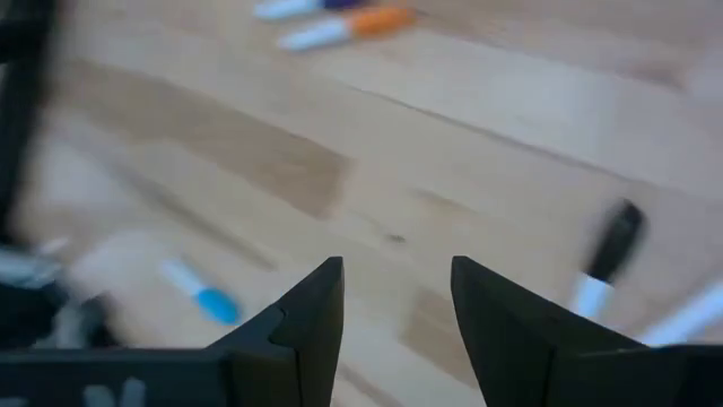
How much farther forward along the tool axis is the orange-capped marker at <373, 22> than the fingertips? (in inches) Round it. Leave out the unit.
6
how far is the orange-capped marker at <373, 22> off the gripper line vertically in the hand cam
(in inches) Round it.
up 3
